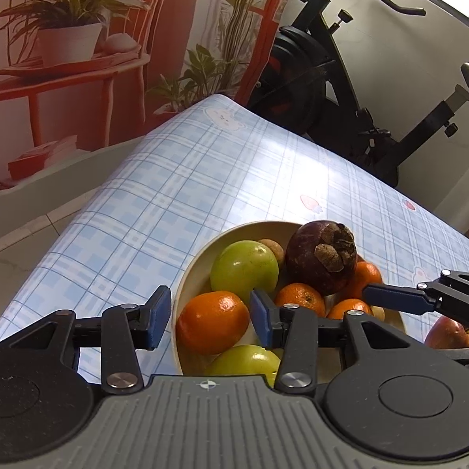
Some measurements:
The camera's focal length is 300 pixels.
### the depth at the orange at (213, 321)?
Approx. 15.1 cm

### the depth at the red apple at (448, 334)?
Approx. 18.7 cm

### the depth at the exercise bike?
Approx. 104.4 cm

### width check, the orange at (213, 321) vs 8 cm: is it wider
Nope

